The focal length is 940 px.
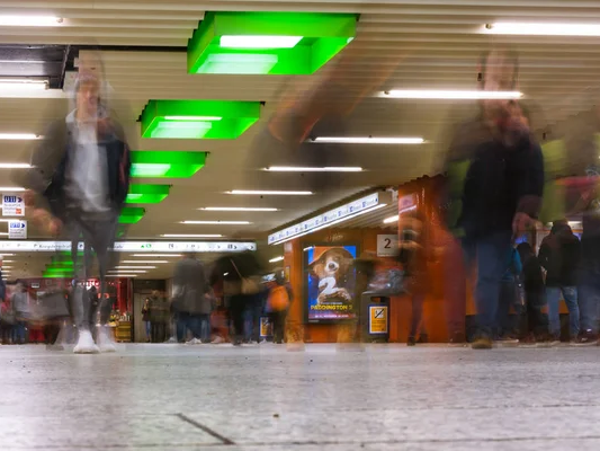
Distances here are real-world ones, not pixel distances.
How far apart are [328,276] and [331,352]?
16.3 metres

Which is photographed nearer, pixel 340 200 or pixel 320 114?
pixel 320 114

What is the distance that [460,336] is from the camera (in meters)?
17.4

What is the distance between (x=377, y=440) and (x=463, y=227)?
413 centimetres

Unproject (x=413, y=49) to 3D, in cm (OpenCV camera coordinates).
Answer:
(124, -191, 1019)

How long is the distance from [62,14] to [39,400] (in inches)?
286

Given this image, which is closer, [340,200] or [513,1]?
[513,1]

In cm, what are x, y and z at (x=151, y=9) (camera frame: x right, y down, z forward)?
(-140, -203, 884)

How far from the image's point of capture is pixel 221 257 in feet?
41.1

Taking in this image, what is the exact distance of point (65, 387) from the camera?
277cm

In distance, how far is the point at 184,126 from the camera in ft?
43.5

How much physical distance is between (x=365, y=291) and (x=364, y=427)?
31.9 ft

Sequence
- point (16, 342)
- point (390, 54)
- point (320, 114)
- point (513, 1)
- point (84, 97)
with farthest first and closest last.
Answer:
1. point (16, 342)
2. point (320, 114)
3. point (390, 54)
4. point (513, 1)
5. point (84, 97)

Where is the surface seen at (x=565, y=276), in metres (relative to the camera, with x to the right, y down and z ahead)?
(2.90, 0.56, 10.22)

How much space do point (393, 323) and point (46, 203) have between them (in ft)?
52.7

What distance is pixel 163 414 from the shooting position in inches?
73.2

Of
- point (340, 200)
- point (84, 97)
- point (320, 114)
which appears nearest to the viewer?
point (84, 97)

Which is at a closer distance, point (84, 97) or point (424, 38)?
point (84, 97)

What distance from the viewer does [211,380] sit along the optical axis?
10.00 ft

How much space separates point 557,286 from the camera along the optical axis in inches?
406

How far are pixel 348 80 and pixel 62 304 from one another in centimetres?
452

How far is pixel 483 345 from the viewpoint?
699cm

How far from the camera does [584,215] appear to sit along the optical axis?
8.67 m
